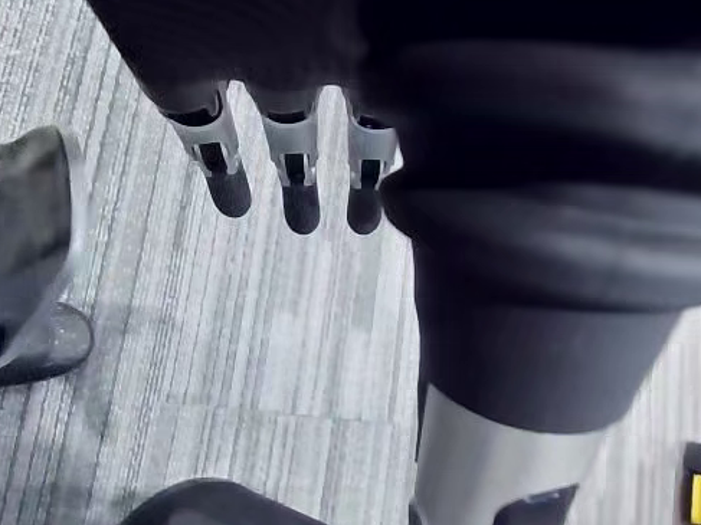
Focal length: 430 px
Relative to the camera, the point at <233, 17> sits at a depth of 2.6in.
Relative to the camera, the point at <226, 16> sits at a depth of 2.6in.
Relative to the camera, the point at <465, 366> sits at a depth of 2.6in.
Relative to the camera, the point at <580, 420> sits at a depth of 2.5in.
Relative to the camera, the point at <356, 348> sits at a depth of 20.7in.
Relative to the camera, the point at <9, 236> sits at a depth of 7.5in.
